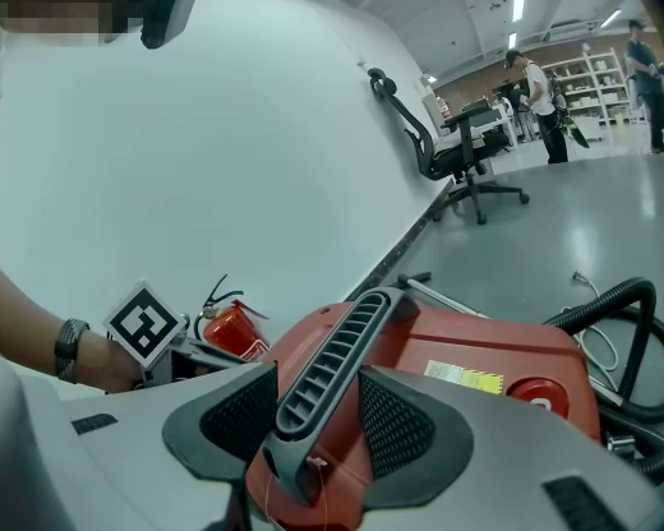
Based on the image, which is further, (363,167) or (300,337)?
(363,167)

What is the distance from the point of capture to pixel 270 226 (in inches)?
25.68

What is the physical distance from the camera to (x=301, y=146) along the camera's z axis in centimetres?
73.5

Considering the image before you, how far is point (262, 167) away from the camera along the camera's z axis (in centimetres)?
63.2

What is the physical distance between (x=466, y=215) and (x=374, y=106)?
973 mm

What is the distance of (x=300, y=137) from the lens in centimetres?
73.2

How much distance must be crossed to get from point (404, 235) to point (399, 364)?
114.0 cm

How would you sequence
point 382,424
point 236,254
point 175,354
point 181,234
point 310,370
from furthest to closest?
point 236,254, point 181,234, point 175,354, point 310,370, point 382,424

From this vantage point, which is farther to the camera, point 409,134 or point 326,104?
point 409,134

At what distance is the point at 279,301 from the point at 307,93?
0.976 m

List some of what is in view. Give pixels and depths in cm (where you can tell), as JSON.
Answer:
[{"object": "red vacuum cleaner", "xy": [480, 361], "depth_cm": 9.7}, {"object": "black hose", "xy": [645, 324]}]

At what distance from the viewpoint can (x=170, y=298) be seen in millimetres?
447

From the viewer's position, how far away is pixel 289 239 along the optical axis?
69.8cm

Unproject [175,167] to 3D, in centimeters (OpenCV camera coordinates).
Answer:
(-47.6, -30.8, 45.0)

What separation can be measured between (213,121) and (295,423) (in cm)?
82.7

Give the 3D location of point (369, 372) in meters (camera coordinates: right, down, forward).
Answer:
(0.021, 0.057, 0.095)

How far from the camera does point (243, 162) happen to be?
0.587 m

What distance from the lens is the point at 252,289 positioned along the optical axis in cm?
60.8
